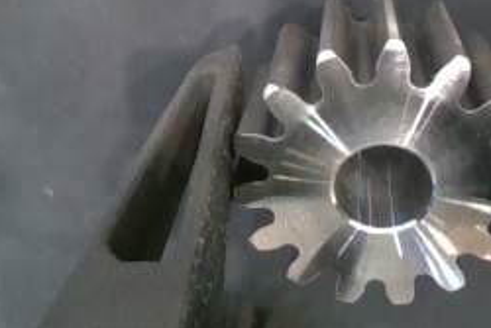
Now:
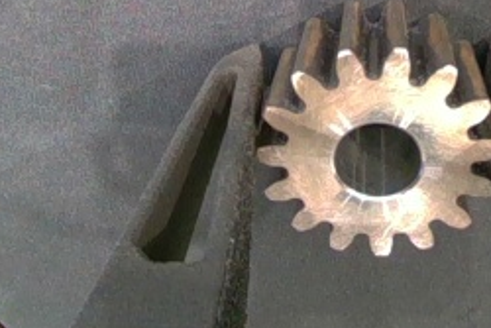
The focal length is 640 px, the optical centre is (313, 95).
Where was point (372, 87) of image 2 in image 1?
moved
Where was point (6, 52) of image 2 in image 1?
out of view
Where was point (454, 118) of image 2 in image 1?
moved
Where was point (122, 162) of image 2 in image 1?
out of view
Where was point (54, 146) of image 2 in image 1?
out of view
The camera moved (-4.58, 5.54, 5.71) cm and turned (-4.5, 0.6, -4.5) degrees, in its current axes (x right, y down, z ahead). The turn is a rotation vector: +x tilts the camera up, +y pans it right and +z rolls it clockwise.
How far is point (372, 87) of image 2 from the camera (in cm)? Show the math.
Match in image 1: it moved, so can't triangulate
Estimated depth ≈ 10.0 cm
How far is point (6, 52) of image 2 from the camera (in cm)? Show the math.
Match in image 1: out of view, so can't triangulate
Estimated depth ≈ 13.2 cm
